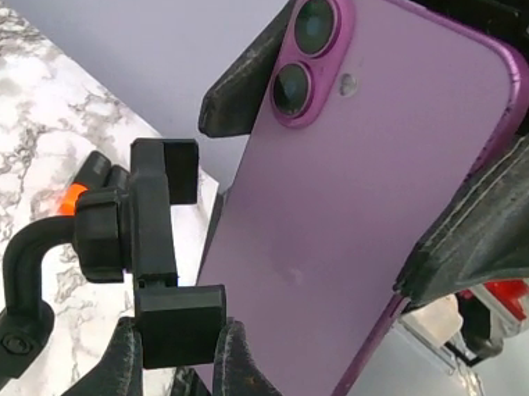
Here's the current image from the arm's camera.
**Question:** If the gripper was sweeping leftward in the camera view to line up with the purple phone seen at column 390, row 100 and stopped now, which describes its error, overshot or stopped short?
A) overshot
B) stopped short
**Answer:** A

**Question:** If the gripper's lateral error is its position minus the purple phone seen at column 390, row 100's, with rightward positive in the camera view, is that error negative or positive?
A) positive
B) negative
**Answer:** B

